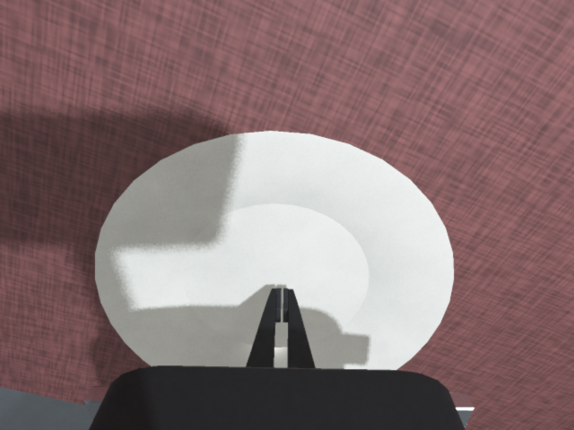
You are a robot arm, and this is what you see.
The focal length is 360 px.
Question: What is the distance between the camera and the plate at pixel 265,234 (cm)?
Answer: I'd say 16.6 cm.

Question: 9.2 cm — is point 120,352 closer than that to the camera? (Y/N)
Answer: N.

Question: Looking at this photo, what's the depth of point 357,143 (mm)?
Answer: About 149 mm.

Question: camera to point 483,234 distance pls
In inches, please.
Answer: Roughly 6.8 in.

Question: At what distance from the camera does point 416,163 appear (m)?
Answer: Around 0.153 m.

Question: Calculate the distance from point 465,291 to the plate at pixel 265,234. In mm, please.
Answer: It comes to 112 mm.

